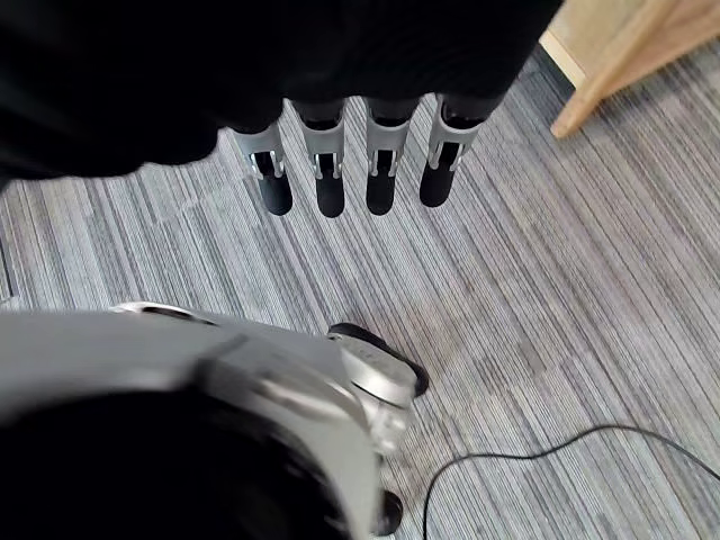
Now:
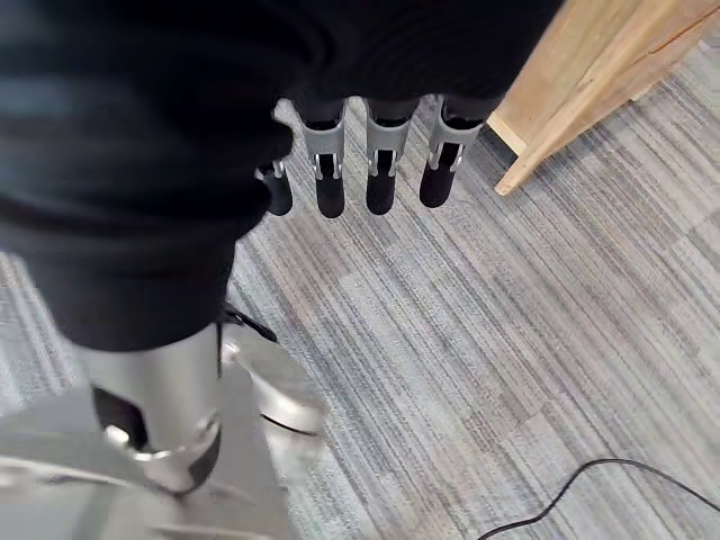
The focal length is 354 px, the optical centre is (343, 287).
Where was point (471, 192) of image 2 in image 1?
[523, 132]
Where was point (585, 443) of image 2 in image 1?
[604, 406]
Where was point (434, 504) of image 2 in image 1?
[434, 431]
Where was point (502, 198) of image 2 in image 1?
[557, 140]
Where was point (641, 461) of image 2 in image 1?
[666, 436]
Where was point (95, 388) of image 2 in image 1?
moved
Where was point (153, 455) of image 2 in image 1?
moved
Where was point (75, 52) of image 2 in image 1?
on the gripper
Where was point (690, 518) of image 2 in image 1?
[710, 501]
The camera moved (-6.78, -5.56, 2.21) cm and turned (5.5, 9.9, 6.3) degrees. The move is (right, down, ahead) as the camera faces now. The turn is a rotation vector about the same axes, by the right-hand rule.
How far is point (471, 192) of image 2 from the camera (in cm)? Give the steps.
Match in image 1: (523, 132)
Lens distortion: small
Without the rotation = (523, 132) rotated by (-5.5, -9.9, -6.3) degrees = (433, 166)
Shift in x = 433 - 471 = -38 px
Pixels from centre = 433 - 343 = 90 px
Depth = (focal length * move right - pixels from centre * move ahead) / shift = (354 * (-6.78) - 90 * 2.21) / (-38) = (-2400.12 - 198.9) / (-38) = -2599.02 / (-38) = 68.4 cm
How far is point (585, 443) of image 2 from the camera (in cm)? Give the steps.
Match in image 1: (604, 406)
Lens distortion: small
Without the rotation = (604, 406) rotated by (-5.5, -9.9, -6.3) degrees = (538, 406)
Shift in x = 538 - 585 = -47 px
Pixels from centre = 538 - 343 = 195 px
Depth = (focal length * move right - pixels from centre * move ahead) / shift = (354 * (-6.78) - 195 * 2.21) / (-47) = (-2400.12 - 430.95) / (-47) = -2831.07 / (-47) = 60.2 cm
